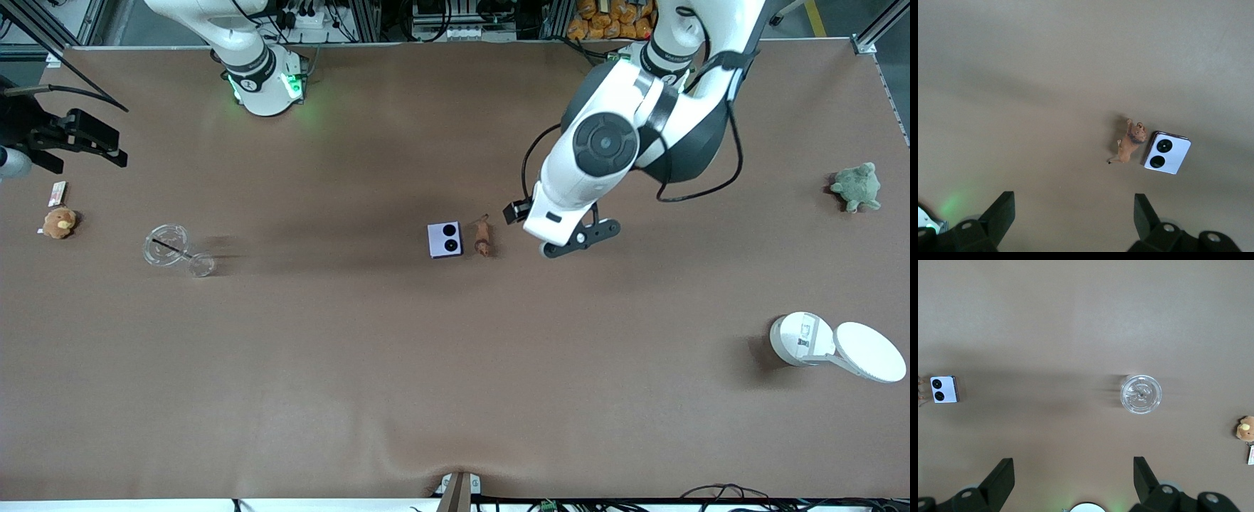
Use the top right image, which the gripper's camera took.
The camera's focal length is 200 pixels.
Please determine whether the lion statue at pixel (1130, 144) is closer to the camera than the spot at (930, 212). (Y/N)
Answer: Y
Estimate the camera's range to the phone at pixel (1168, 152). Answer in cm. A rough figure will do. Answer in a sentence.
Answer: The depth of the phone at pixel (1168, 152) is 42 cm.
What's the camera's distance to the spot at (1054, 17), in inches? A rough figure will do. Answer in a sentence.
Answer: Along the camera's viewing axis, the spot at (1054, 17) is 14 in out.
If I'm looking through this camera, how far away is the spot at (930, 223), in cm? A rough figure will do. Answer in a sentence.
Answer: The spot at (930, 223) lies at roughly 55 cm from the camera.
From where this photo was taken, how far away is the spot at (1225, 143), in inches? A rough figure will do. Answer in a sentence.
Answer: The camera is separated from the spot at (1225, 143) by 17 in.
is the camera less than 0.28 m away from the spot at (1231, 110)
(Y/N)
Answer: N
